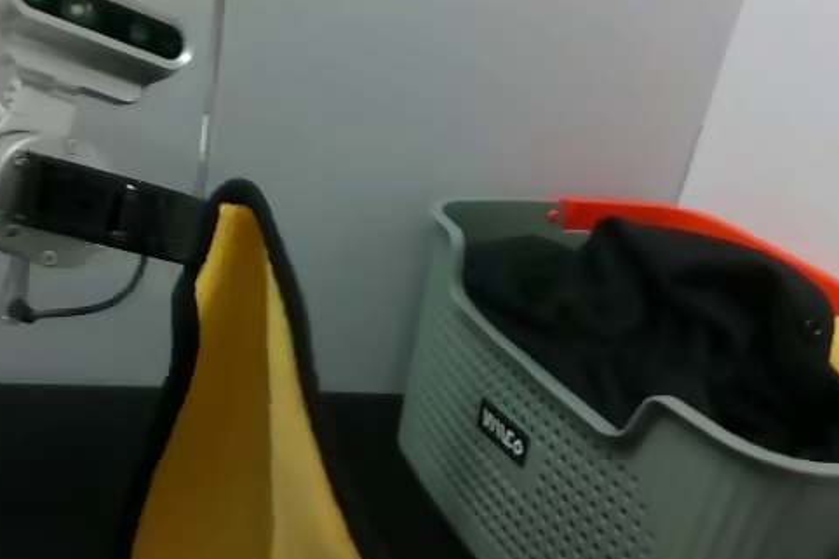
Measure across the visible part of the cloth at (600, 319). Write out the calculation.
Physical size ≈ 21.4 cm
Opposite edges: (471, 297), (828, 359)
Size in pixels = sqrt((828 - 471)^2 + (359 - 297)^2) = 362 px
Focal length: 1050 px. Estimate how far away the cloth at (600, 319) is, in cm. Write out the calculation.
Distance from the camera = focal length * physical size / size in pixels = 1050 * 21.4 / 362 = 62.1 cm
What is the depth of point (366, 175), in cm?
79.6
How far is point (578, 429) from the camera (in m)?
0.587
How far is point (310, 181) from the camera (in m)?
0.785
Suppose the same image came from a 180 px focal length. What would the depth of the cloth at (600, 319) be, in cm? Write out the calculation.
Distance from the camera = focal length * physical size / size in pixels = 180 * 21.4 / 362 = 10.6 cm
